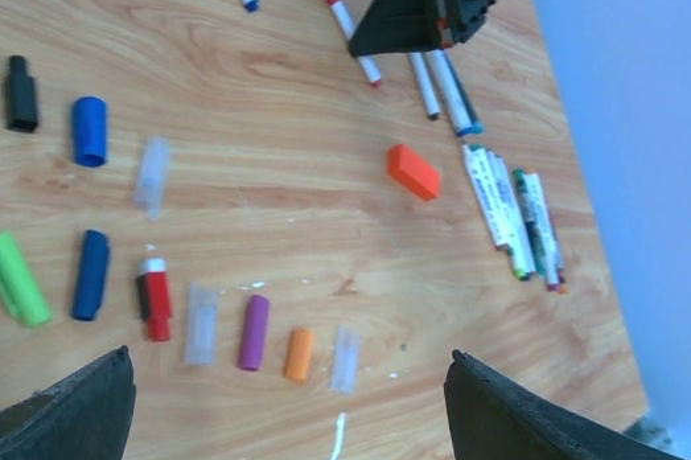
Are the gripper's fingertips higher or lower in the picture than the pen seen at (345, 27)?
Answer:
Lower
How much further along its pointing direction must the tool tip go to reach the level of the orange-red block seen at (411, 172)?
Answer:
28 cm
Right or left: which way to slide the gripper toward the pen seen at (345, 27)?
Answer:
Right
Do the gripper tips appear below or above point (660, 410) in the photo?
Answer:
Above
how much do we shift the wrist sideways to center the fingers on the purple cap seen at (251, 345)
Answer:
2 cm to the left
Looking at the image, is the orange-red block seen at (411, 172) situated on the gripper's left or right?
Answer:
Right
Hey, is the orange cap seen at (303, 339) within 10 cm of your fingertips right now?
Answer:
No
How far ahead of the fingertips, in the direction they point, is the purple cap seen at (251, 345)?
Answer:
10 cm
